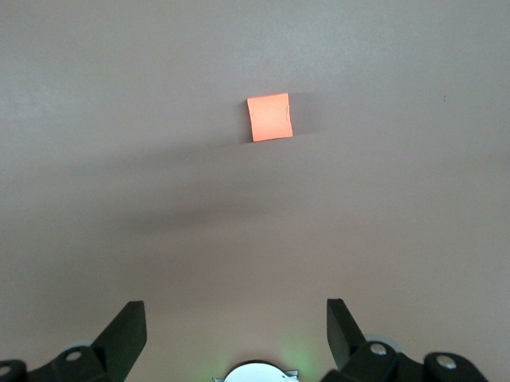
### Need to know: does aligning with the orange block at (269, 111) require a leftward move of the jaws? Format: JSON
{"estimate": false}

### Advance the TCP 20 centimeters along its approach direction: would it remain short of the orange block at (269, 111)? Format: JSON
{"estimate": true}

